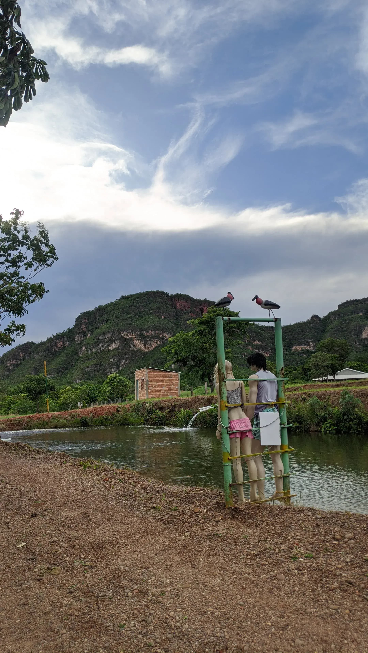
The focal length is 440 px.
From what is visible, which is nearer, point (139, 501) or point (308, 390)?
point (139, 501)

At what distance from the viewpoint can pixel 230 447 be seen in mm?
5883

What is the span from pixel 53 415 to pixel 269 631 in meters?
36.5

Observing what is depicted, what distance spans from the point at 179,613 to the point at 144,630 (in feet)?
0.95

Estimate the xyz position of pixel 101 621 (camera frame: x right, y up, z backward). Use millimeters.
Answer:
(-564, -2026, -2986)

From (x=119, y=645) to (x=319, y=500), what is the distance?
18.5 feet

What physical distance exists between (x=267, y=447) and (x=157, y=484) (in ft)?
7.02

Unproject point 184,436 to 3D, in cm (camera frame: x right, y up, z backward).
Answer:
(5, -560, -2206)

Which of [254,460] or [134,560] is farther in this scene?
[254,460]

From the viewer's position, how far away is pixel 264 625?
2.79 meters

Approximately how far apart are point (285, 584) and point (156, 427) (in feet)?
94.8

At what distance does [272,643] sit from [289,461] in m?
10.3

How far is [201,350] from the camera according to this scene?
1463 inches

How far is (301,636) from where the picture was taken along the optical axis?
2654mm

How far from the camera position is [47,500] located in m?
6.83

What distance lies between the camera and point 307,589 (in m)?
3.24

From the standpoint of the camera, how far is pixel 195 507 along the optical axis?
573 cm

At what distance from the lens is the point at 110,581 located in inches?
143

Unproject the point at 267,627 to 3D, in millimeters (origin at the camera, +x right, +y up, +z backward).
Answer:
(533, -1916, -2771)

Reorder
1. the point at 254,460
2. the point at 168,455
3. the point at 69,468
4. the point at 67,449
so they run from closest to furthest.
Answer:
the point at 254,460 < the point at 69,468 < the point at 168,455 < the point at 67,449

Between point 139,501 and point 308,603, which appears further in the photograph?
point 139,501

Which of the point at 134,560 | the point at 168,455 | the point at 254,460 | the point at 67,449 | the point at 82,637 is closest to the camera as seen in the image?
the point at 82,637

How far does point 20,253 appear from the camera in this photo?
52.4 ft
